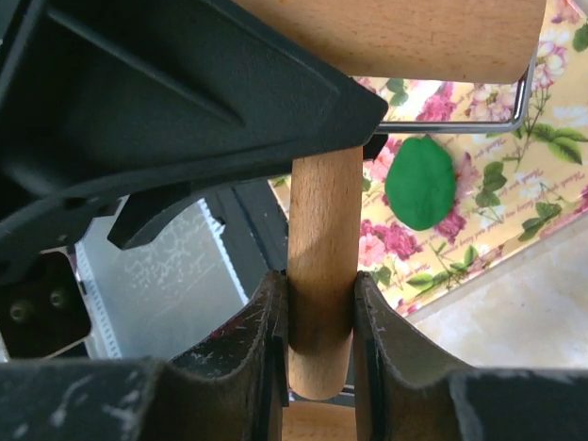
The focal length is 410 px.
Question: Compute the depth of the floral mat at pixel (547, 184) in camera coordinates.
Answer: 27.5 centimeters.

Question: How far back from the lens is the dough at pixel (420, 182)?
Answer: 32.9 centimeters.

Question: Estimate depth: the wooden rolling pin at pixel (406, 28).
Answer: 9.8 centimeters.

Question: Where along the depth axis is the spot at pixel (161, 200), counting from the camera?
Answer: 17.2 centimeters.

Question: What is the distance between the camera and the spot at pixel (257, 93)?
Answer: 10.2 centimeters.

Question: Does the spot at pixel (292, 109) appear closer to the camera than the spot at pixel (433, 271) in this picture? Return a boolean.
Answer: True

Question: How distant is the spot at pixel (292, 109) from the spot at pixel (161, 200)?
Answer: 9.0 centimeters.

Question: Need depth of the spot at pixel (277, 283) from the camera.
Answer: 12.9 centimeters.

